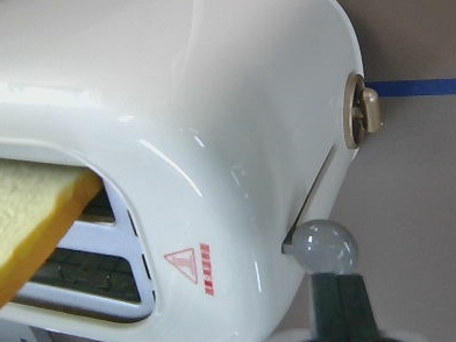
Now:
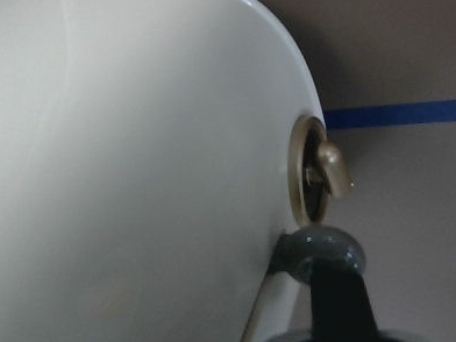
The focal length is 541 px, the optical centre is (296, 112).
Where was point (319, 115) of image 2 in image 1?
[362, 75]
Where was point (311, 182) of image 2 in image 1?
[355, 117]
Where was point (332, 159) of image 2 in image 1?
[371, 99]
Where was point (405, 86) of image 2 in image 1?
[421, 67]
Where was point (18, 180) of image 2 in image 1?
[218, 58]
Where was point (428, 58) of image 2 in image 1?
[439, 47]
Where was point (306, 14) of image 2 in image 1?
[359, 11]
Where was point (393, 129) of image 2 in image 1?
[410, 99]
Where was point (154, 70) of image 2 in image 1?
[279, 20]
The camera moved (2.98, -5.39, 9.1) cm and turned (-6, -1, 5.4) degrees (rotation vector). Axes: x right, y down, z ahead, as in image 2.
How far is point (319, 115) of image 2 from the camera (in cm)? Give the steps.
Same point in image 1: (362, 75)
Lens distortion: small
With the camera's turn undone = (362, 75) rotated by (6, 1, -5.4) degrees = (366, 11)
Disparity in y = 11 - 115 = -104 px
Pixels from centre = 11 - 112 = -101 px
Depth = (focal length * move down - pixels from centre * move ahead) / disparity = (541 * (-5.39) - (-101) * 9.1) / (-104) = (-2915.99 - (-919.1)) / (-104) = -1996.89 / (-104) = 19.2 cm
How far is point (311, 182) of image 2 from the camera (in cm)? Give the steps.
Same point in image 1: (355, 117)
Lens distortion: small
With the camera's turn undone = (355, 117) rotated by (6, 1, -5.4) degrees = (362, 54)
Disparity in y = 54 - 182 = -128 px
Pixels from centre = 54 - 112 = -58 px
Depth = (focal length * move down - pixels from centre * move ahead) / disparity = (541 * (-5.39) - (-58) * 9.1) / (-128) = (-2915.99 - (-527.8)) / (-128) = -2388.19 / (-128) = 18.7 cm
